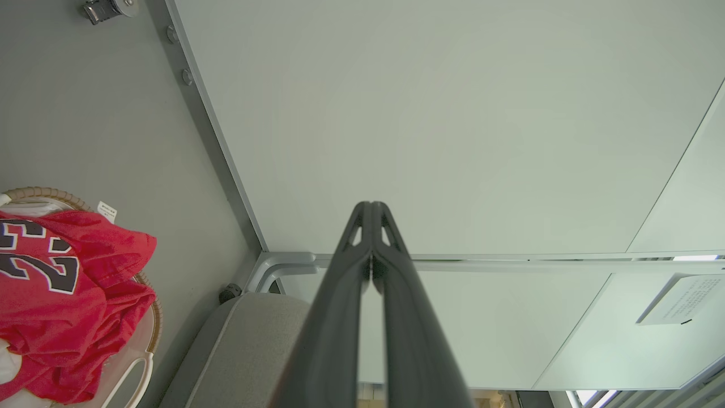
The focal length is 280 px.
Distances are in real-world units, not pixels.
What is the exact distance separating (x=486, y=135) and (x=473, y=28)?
229 millimetres

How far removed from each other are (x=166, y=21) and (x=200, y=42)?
132 millimetres

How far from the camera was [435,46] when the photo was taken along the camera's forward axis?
540 millimetres

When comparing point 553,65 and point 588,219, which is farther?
point 588,219

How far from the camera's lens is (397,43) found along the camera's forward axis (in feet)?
1.783

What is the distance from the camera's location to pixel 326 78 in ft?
1.945

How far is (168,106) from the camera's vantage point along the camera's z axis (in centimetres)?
61.3

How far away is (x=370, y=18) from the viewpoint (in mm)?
522

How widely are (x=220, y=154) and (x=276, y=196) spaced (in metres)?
0.208

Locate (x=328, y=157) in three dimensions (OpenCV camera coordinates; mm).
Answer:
(-89, -93, 706)

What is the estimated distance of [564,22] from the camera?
0.491 metres

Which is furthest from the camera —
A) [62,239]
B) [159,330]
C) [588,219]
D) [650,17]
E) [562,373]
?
[562,373]

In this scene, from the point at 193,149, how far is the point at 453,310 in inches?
39.70

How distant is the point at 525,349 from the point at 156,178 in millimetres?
1431

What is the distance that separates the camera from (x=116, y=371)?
0.365 m

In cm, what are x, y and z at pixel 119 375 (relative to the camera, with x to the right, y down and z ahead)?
(-33.9, 25.5, 36.0)

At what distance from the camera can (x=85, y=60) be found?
1.417 ft

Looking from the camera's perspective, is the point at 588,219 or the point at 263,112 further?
the point at 588,219

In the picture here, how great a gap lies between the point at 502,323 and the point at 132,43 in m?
1.377

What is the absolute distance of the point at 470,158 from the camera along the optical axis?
2.221ft

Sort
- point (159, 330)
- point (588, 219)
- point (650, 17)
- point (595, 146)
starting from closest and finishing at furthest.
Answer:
point (159, 330), point (650, 17), point (595, 146), point (588, 219)

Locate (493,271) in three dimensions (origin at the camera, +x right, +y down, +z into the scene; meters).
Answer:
(0.426, 0.257, 0.903)

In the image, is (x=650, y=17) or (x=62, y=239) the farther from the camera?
(x=650, y=17)
